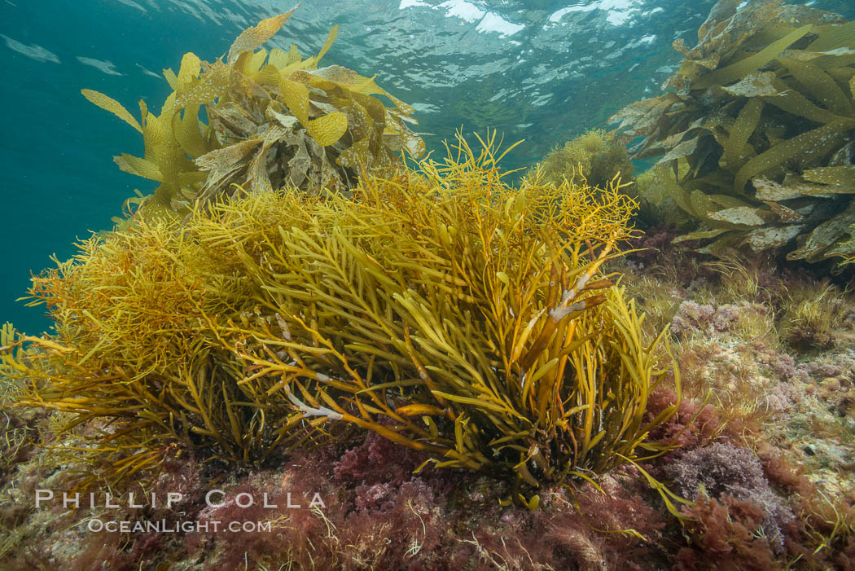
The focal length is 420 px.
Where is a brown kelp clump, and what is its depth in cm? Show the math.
Position in the image: (262, 125)
Opposite edges: (85, 97), (411, 112)
Size in pixels = √((411 - 85)² + (112 - 97)²) = 326 px
Actual size ≈ 68.0 cm
Distance = focal length · actual size / size in pixels = 420 · 68.0 / 326 = 87.6 cm
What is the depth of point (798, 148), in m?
0.954
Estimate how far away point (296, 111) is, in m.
0.784
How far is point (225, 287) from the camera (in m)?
0.550
